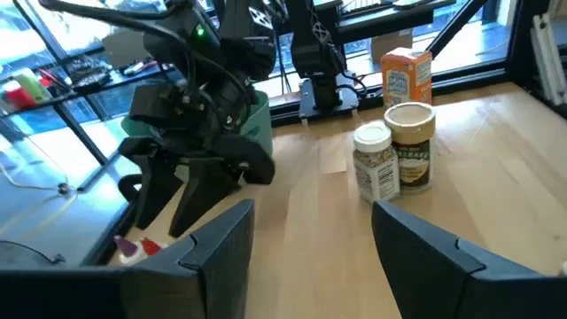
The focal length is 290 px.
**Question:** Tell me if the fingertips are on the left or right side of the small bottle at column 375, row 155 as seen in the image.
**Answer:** Left

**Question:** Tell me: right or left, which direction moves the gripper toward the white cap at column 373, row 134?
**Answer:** Right

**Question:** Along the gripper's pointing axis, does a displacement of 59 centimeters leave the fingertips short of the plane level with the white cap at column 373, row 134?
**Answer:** No

